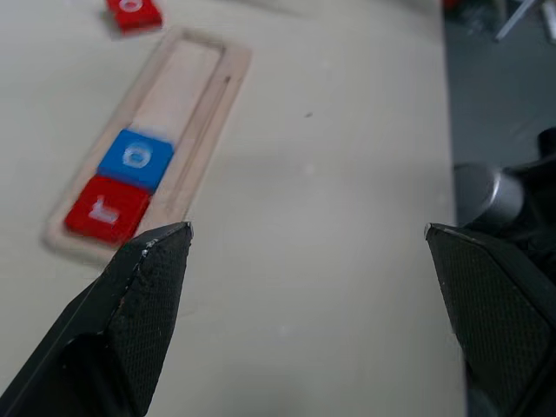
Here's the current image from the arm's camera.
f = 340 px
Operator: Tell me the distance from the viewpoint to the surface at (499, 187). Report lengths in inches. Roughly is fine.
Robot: 13
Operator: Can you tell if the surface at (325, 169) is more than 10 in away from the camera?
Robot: no
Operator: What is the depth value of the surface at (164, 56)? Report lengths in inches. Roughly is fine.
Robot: 9
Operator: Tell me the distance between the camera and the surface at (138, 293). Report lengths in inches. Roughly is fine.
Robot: 3
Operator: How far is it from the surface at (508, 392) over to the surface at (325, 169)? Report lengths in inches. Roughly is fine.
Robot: 6
